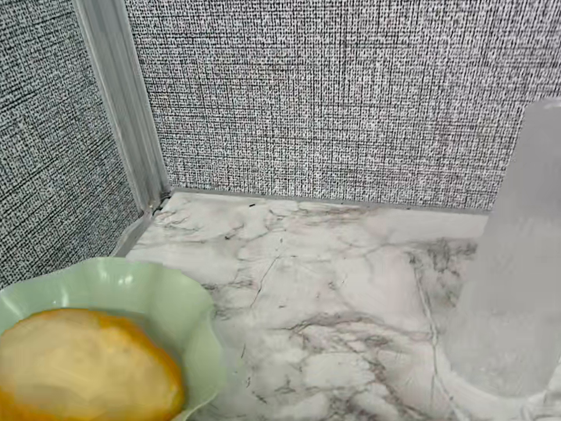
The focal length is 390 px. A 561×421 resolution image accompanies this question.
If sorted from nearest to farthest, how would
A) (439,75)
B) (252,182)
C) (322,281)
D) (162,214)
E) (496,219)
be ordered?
1. (496,219)
2. (322,281)
3. (439,75)
4. (162,214)
5. (252,182)

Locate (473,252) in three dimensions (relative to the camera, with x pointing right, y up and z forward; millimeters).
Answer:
(215, -45, 428)

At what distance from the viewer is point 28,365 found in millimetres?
242

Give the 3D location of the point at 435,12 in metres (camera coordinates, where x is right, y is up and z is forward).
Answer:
(0.169, 0.199, 0.435)

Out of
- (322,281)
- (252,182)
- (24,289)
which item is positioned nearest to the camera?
(24,289)

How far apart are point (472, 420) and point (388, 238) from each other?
20.9 cm

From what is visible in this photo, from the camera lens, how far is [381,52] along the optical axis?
46.7 cm

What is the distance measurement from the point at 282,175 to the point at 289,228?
0.371 feet

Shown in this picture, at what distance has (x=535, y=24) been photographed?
1.383ft

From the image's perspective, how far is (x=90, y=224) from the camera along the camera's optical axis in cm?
50.5

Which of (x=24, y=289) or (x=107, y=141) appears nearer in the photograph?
(x=24, y=289)

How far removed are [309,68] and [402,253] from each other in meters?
0.24

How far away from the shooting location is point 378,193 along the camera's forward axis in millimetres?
547

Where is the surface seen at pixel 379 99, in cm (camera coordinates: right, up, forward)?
(12.4, 12.7, 49.3)

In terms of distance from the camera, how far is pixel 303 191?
56.9 centimetres

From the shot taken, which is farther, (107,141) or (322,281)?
(107,141)

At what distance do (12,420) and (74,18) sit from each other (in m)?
0.41

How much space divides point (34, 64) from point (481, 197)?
21.51 inches

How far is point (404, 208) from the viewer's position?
0.50 metres

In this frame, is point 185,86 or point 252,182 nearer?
point 185,86

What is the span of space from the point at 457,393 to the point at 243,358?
6.97 inches

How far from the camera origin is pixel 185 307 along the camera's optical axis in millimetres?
323

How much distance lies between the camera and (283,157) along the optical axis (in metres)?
0.56
